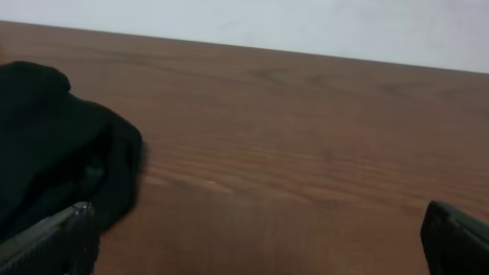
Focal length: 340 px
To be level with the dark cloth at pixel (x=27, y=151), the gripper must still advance 10.7 cm.
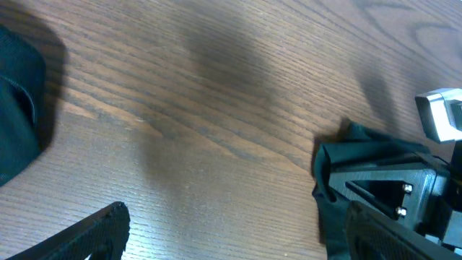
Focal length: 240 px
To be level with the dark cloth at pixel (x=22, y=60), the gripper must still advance 9.4 cm.
